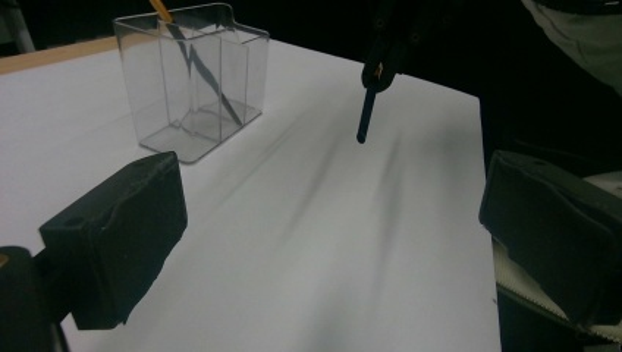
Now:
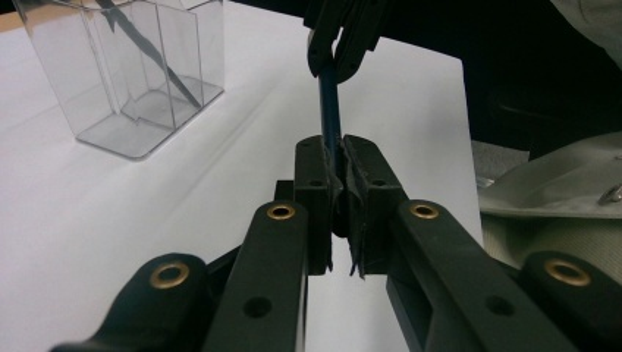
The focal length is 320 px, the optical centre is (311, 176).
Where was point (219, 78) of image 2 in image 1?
[259, 102]
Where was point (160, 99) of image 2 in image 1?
[209, 116]
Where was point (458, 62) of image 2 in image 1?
[476, 99]
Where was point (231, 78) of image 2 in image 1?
[269, 102]
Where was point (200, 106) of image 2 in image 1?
[241, 124]
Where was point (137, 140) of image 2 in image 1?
[188, 148]
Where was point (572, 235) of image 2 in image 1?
hidden
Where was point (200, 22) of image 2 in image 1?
[250, 54]
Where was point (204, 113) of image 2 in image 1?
[245, 130]
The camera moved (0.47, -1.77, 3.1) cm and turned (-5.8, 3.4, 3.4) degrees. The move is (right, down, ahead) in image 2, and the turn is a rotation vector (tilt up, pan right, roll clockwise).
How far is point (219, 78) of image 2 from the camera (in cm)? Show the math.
In image 1: (259, 102)
Lens distortion: small
Without the rotation = (259, 102) rotated by (5.8, -3.4, -3.4) degrees = (232, 70)
Disparity in x = 232 - 219 = 13 px
Pixels from centre = 232 - 311 = -79 px
Depth = (focal length * move right - pixels from centre * move ahead) / disparity = (320 * 0.47 - (-79) * 3.1) / 13 = (150.4 - (-244.9)) / 13 = 395.3 / 13 = 30.4 cm
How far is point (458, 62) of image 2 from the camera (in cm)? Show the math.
In image 1: (476, 99)
Lens distortion: small
Without the rotation = (476, 99) rotated by (5.8, -3.4, -3.4) degrees = (452, 57)
Disparity in x = 452 - 458 = -6 px, too small to triangulate
Depth ≈ 46.2 cm
